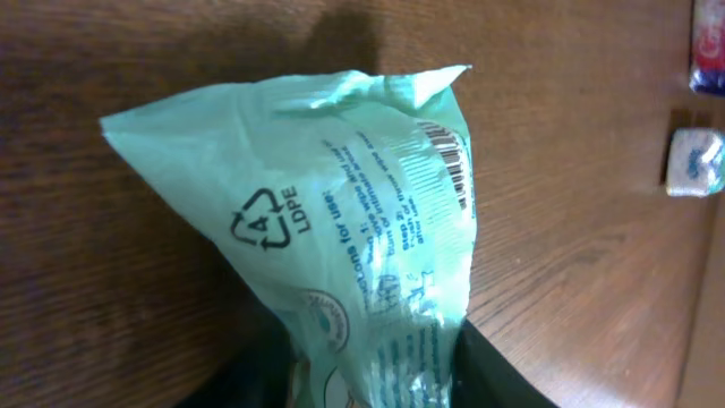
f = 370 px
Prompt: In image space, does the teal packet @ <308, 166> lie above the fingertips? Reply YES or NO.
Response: YES

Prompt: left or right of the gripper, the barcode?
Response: right

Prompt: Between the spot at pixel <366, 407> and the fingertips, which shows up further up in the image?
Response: the fingertips

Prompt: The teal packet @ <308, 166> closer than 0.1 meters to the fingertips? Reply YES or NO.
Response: YES

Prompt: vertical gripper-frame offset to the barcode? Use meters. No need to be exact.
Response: up: 0.05

